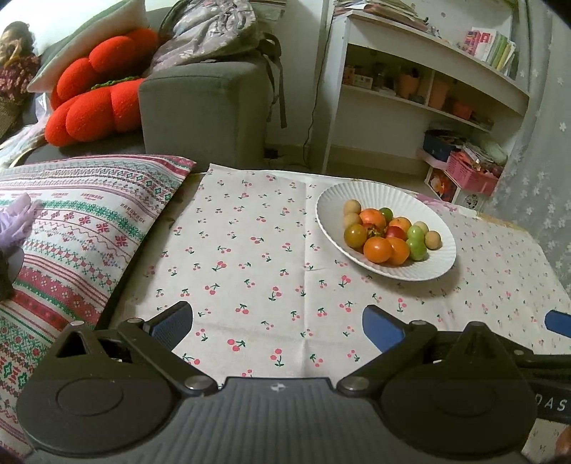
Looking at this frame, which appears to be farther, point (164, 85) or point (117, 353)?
point (164, 85)

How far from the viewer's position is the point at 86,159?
0.371 meters

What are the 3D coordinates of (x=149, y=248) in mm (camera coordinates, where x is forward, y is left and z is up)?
(319, 167, -5)

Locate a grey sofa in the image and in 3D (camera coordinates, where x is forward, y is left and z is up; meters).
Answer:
(200, 111), at (0.392, 0.129, 0.223)

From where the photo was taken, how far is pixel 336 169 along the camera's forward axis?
1.282 m

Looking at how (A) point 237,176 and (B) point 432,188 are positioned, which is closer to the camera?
(A) point 237,176

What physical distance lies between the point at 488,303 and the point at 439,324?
121 millimetres

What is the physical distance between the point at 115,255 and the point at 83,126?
35.8cm

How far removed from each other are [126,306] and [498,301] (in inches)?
19.87

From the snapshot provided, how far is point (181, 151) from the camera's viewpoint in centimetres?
44.2

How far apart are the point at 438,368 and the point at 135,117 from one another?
576mm

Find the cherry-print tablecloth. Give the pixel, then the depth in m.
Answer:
(250, 257), 0.327 m

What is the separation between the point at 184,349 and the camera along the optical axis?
22.8 cm

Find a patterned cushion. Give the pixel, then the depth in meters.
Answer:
(71, 221), 0.243 meters

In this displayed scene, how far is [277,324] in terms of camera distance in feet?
0.855

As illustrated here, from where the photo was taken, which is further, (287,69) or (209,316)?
(287,69)

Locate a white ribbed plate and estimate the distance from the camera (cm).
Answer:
(439,266), 28.6 cm

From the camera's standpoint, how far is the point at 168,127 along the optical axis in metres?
0.412

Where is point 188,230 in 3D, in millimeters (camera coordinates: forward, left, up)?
(353, 123, 20)

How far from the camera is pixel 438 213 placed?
0.455m

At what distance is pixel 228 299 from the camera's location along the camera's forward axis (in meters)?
0.278
